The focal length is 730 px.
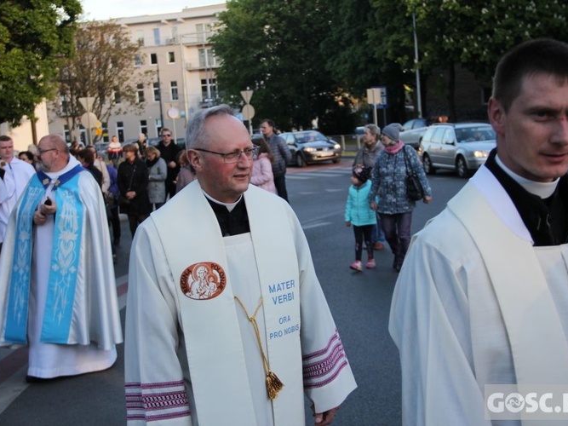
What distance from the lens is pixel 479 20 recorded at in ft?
109

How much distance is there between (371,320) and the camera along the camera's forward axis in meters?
7.23

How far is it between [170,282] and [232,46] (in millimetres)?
52601

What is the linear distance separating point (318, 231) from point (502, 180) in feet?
38.0

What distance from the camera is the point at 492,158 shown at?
2.18m

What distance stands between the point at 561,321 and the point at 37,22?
25.8m

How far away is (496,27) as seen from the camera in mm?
32279

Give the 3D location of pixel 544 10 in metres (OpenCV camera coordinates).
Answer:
(11.18, -8.68, 31.46)

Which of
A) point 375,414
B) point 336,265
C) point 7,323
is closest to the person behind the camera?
point 375,414

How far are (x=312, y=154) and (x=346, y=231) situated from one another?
19570mm

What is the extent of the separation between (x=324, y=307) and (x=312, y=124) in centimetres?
5169

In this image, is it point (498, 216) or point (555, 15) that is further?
point (555, 15)

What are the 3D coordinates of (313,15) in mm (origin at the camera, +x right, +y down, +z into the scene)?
(2085, -13794, 51202)

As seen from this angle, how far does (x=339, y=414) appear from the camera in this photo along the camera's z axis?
16.2ft

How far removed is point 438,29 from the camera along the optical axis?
35236 mm

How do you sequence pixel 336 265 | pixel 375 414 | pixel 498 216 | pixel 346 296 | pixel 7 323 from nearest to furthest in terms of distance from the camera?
pixel 498 216
pixel 375 414
pixel 7 323
pixel 346 296
pixel 336 265

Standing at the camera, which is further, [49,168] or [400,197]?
[400,197]

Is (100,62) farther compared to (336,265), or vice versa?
(100,62)

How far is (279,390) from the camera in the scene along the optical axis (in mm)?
3057

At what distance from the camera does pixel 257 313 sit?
121 inches

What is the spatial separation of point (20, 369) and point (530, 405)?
5728mm

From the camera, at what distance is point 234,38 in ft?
176

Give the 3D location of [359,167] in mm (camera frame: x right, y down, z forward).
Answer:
(1072, -644, 10351)
